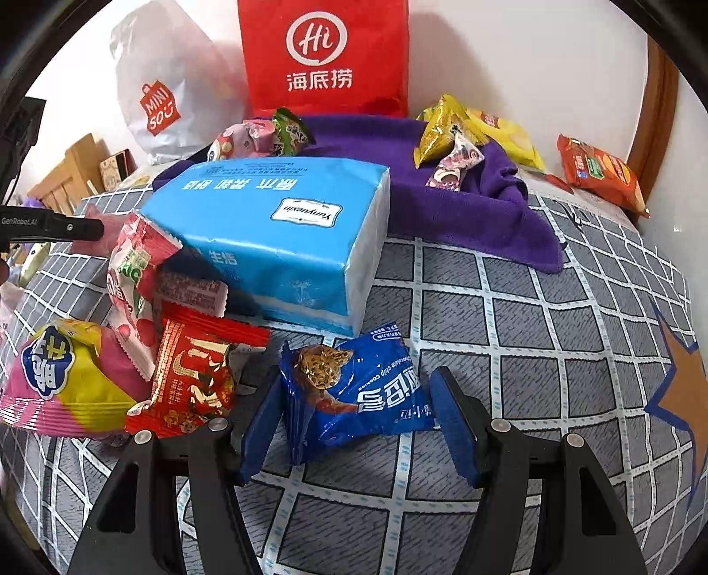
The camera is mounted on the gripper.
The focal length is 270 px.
Prompt: Who is nearer to the camera, the point at (307, 446) or the point at (514, 202)?
Response: the point at (307, 446)

Prompt: I need to know which is nearer the camera, the point at (434, 180) or the point at (170, 385).
Response: the point at (170, 385)

Prompt: For this image, determine the depth of the point at (295, 109).
Response: around 12.1 in

Prompt: I need to know: is the point at (252, 413) over 4 in from the camera? Write 1 for yes and 0 for no.
Response: 0

Prompt: What is the distance between the camera and the point at (384, 231)?
Response: around 6.4 in

